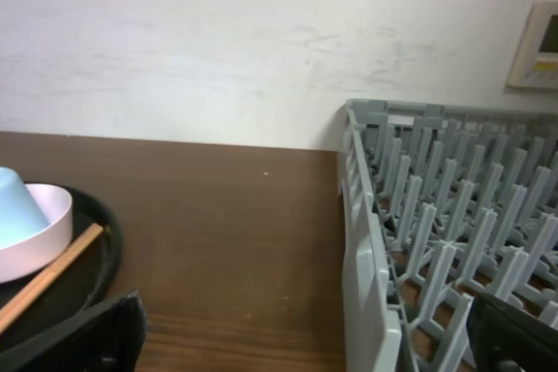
Give the along-axis distance from the fingertip plane to the light-blue cup. Give it in cm.
=> approximately 18.7 centimetres
is the light-blue cup left of the jaws
=> yes
